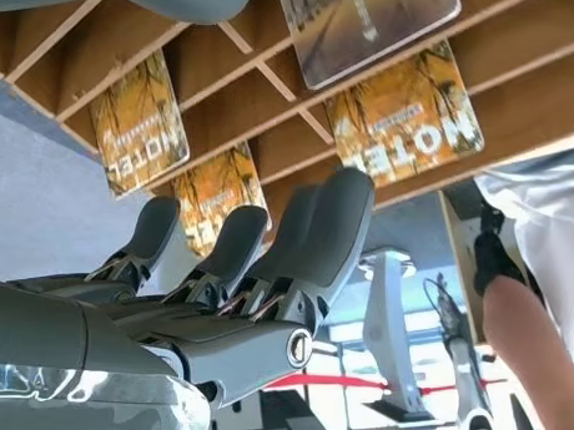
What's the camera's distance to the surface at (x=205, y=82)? ~22.4 cm
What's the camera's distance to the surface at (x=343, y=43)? ~18.9 cm
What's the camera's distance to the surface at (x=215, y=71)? ~22.2 cm
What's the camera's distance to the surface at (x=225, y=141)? ~24.3 cm
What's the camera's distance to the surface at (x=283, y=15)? ~20.7 cm
